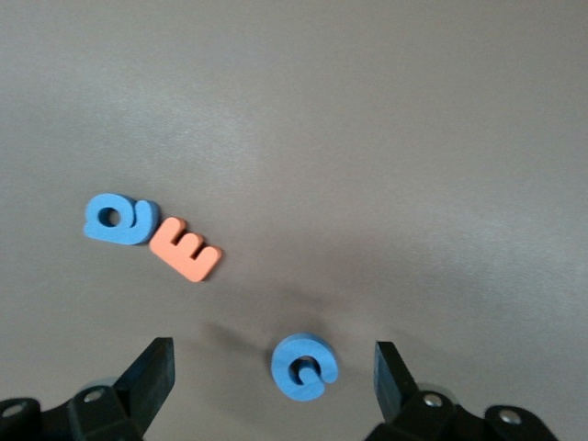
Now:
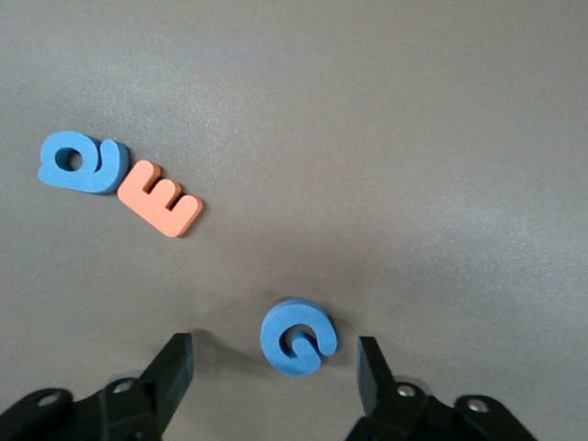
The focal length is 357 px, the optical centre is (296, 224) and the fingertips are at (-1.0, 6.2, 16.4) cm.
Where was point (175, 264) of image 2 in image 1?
[197, 304]
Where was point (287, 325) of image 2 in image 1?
[295, 357]
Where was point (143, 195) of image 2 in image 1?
[171, 246]
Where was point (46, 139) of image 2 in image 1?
[90, 200]
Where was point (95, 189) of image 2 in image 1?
[130, 242]
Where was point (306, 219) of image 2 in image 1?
[314, 253]
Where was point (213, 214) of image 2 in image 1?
[231, 260]
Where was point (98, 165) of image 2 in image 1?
[133, 222]
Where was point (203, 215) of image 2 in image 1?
[222, 262]
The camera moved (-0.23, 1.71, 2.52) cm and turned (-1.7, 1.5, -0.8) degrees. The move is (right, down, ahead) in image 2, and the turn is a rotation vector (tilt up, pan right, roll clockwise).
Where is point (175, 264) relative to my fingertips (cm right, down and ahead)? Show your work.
Match in image 1: (197, 304)
Lens distortion: small
Without the rotation = (197, 304) rotated by (1.7, -1.5, 0.8) degrees = (186, 292)
Parallax in y = 292 - 264 = 28 px
Pixels from centre = 292 - 224 = 68 px
Depth = (focal length × move down - pixels from centre × move ahead) / parallax = (357 × 1.71 - 68 × 2.52) / 28 = (610.47 - 171.36) / 28 = 439.11 / 28 = 15.7 cm
Right of the camera = (x - centre x) × depth / focal length = (175 - 296) × 15.7 / 357 = -5.3 cm
Down from the camera = (y - centre y) × depth / focal length = (264 - 224) × 15.7 / 357 = 1.8 cm
From the fingertips = (right, down, depth) - fingertips = (-5.3, 1.8, 15.7) - (-1.0, 6.2, 16.4) = (-4.3, -4.4, -0.7) cm
Between the fingers? no
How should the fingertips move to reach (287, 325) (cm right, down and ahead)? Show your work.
Match in image 1: (295, 357)
Lens distortion: small
Without the rotation = (295, 357) rotated by (1.7, -1.5, 0.8) degrees = (284, 345)
Parallax in y = 345 - 325 = 20 px
Pixels from centre = 345 - 224 = 121 px
Depth = (focal length × move down - pixels from centre × move ahead) / parallax = (357 × 1.71 - 121 × 2.52) / 20 = (610.47 - 304.92) / 20 = 305.55 / 20 = 15.3 cm
Right of the camera = (x - centre x) × depth / focal length = (287 - 296) × 15.3 / 357 = -0.4 cm
Down from the camera = (y - centre y) × depth / focal length = (325 - 224) × 15.3 / 357 = 4.3 cm
From the fingertips = (right, down, depth) - fingertips = (-0.4, 4.3, 15.3) - (-1.0, 6.2, 16.4) = (0.6, -1.9, -1.1) cm
Between the fingers? no
